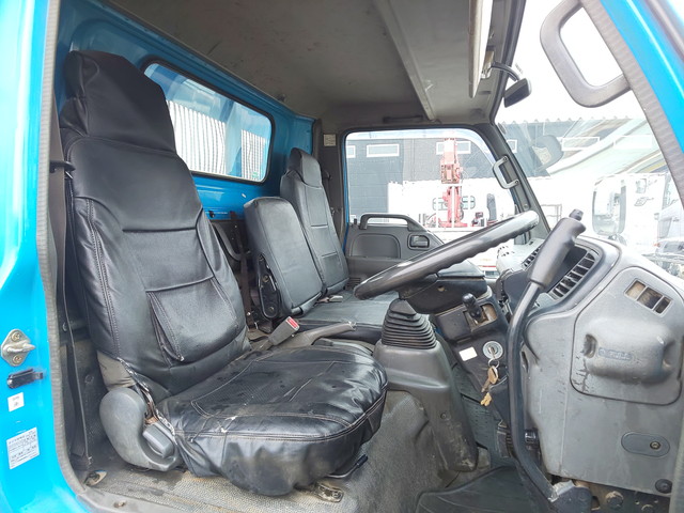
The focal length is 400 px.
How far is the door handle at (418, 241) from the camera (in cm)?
201.7
